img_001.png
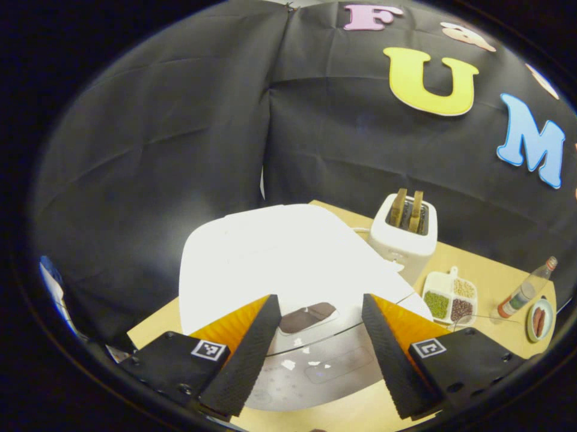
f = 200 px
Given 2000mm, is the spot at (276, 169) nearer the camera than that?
yep
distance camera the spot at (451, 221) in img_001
506mm
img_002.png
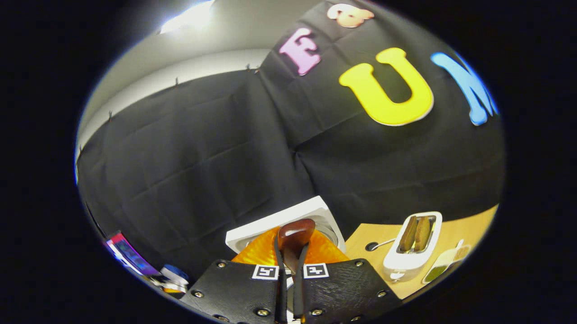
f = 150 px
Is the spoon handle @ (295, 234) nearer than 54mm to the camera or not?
nope
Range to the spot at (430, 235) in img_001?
322mm
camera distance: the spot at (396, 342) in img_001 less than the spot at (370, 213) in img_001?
yep
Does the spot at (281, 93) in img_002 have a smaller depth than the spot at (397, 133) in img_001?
nope
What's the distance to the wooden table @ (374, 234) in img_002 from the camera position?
518mm
